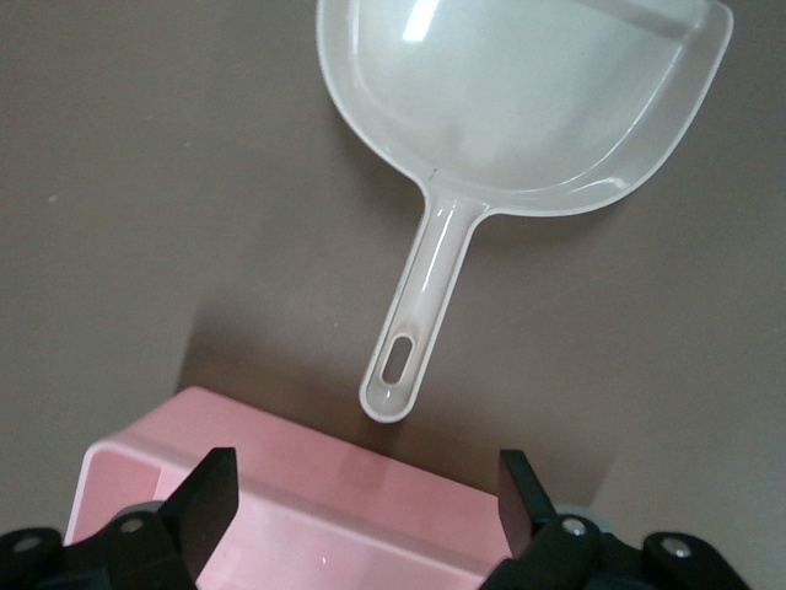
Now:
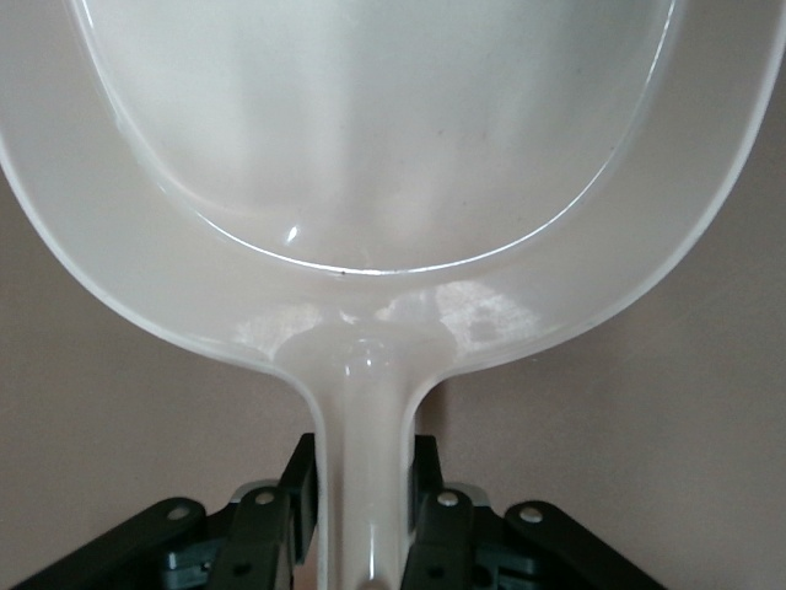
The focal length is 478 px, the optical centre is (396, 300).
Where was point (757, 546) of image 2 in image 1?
[623, 430]
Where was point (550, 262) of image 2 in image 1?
[569, 195]
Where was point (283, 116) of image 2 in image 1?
[453, 71]
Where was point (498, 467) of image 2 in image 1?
[490, 328]
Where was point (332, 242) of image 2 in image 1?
[452, 149]
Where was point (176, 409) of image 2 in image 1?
[305, 225]
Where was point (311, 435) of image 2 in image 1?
on the gripper
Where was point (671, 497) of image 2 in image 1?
[584, 381]
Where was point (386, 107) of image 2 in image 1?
[508, 87]
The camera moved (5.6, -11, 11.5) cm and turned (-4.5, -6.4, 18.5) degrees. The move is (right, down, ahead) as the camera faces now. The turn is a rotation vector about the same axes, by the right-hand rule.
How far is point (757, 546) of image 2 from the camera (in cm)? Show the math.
Match in image 1: (623, 430)
Lens distortion: small
Without the rotation = (623, 430) rotated by (4.5, 6.4, -18.5) degrees = (714, 307)
Disparity in y = 307 - 546 = -239 px
Pixels from centre = 307 - 300 = 7 px
Depth = (focal length * move down - pixels from centre * move ahead) / disparity = (478 * (-11) - 7 * 11.5) / (-239) = (-5258 - 80.5) / (-239) = -5338.5 / (-239) = 22.3 cm
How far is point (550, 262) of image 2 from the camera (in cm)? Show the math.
Match in image 1: (569, 195)
Lens distortion: small
Without the rotation = (569, 195) rotated by (4.5, 6.4, -18.5) degrees = (584, 87)
Disparity in y = 87 - 262 = -175 px
Pixels from centre = 87 - 300 = -213 px
Depth = (focal length * move down - pixels from centre * move ahead) / disparity = (478 * (-11) - (-213) * 11.5) / (-175) = (-5258 - (-2449.5)) / (-175) = -2808.5 / (-175) = 16.0 cm
